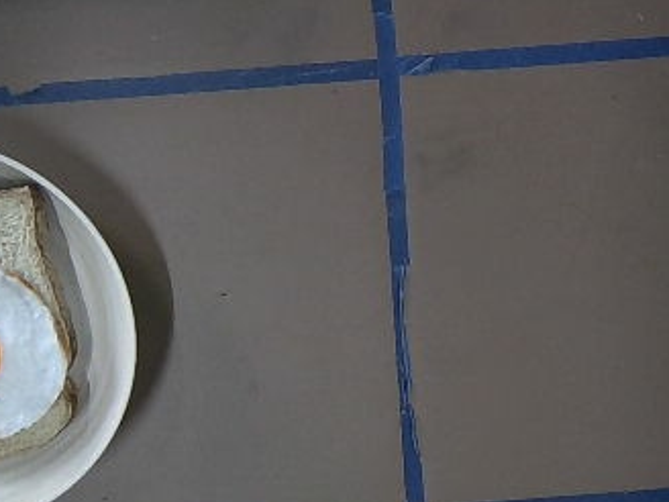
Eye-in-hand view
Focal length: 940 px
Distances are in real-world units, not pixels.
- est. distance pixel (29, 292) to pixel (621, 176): 12 inches.
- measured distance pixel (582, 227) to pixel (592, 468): 5 inches.
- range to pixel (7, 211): 19 inches.
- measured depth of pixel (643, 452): 20 inches.
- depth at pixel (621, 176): 19 inches.
